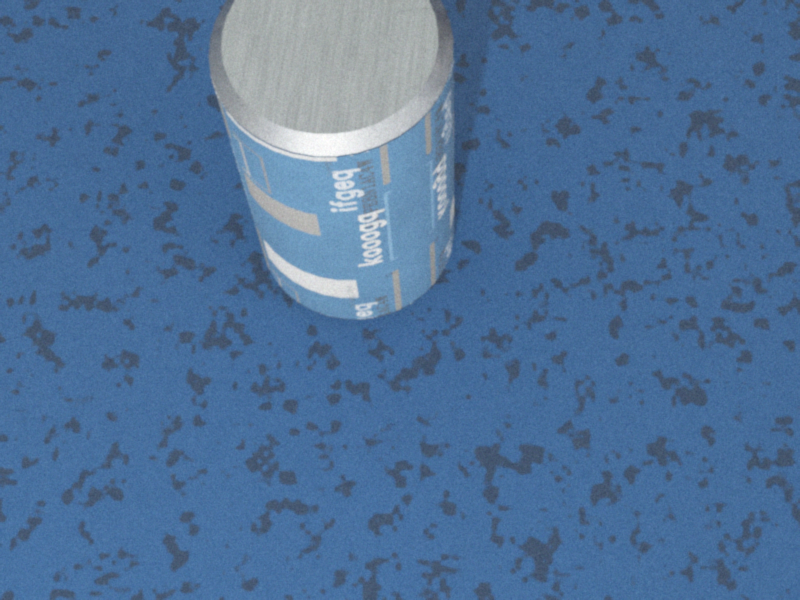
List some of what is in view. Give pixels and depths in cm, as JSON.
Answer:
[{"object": "can", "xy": [343, 144], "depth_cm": 37.0}]

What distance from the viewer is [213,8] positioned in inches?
20.89

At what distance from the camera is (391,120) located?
1.215 ft

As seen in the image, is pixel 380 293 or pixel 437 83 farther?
pixel 380 293

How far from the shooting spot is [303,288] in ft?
1.515

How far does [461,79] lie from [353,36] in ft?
0.459

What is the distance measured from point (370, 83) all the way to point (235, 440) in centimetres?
14.5

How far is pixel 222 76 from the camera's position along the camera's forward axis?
14.88 inches

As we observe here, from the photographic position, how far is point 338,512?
45.5 centimetres

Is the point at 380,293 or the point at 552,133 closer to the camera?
the point at 380,293

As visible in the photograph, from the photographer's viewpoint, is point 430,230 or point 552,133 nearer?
point 430,230

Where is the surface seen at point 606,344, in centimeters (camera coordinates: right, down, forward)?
(6.9, 1.5, 47.3)

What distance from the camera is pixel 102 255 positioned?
49.3cm

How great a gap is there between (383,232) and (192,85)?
0.443 feet

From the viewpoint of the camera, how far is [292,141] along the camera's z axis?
1.216 feet

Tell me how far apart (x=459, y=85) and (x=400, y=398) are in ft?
0.396

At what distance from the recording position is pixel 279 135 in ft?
1.217

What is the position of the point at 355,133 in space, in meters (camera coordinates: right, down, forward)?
(-0.012, -0.043, 0.369)
